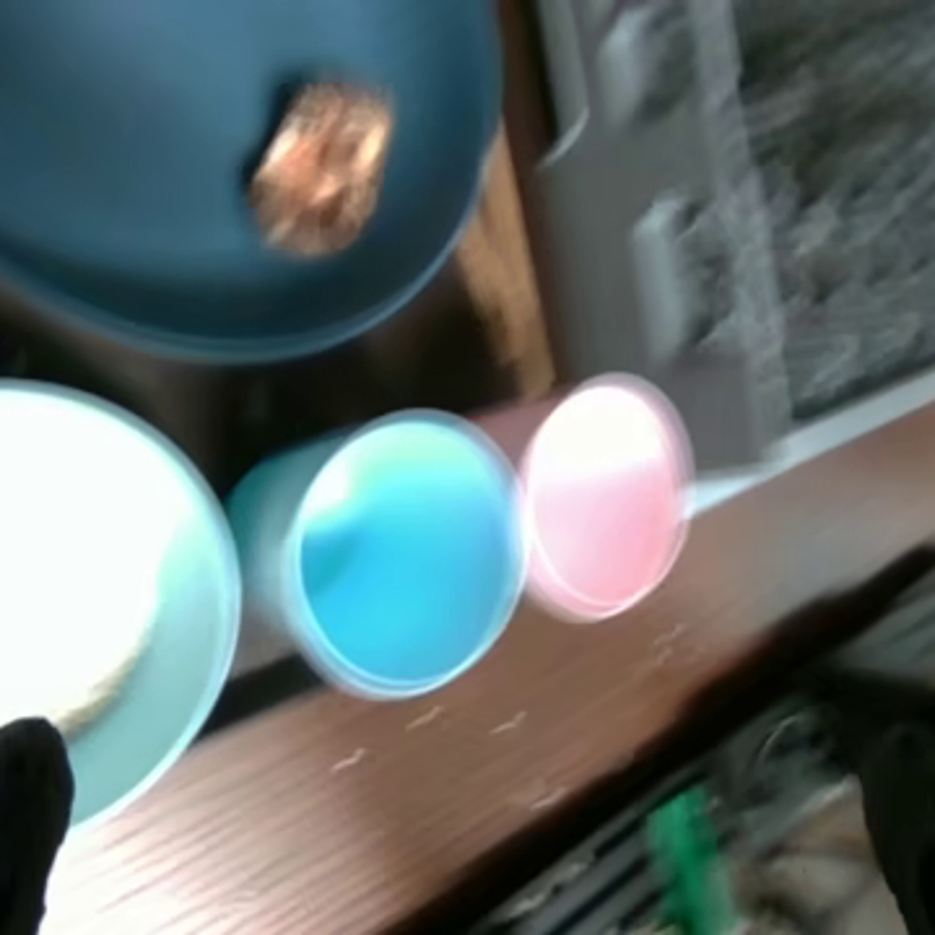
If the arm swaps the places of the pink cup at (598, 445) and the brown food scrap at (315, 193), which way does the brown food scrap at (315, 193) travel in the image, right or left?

right

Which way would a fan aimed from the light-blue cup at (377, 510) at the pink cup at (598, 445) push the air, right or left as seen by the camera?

right

